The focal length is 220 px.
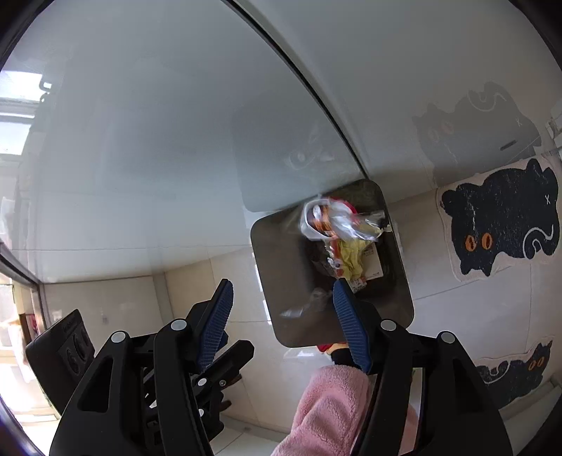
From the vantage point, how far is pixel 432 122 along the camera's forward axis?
13.4 cm

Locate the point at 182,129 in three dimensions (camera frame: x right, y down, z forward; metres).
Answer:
(-0.052, -0.054, 0.098)

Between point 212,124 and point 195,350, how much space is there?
0.352ft

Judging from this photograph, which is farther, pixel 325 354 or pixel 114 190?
pixel 325 354

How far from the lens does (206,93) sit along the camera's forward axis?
7.8 centimetres

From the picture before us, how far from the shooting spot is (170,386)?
0.04 m

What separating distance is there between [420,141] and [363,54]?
146 mm

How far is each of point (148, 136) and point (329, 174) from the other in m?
0.17

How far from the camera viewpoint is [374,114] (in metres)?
0.12

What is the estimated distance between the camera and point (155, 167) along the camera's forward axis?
0.12 meters

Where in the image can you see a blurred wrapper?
(330, 219)

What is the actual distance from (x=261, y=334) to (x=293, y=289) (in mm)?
591

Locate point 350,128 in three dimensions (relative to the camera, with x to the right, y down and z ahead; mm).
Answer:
(49, -72, 135)

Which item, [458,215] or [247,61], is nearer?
[247,61]

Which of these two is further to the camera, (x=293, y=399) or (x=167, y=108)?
(x=293, y=399)

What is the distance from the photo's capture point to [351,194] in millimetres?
260

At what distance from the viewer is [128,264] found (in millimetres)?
499

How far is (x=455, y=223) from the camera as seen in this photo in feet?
1.48
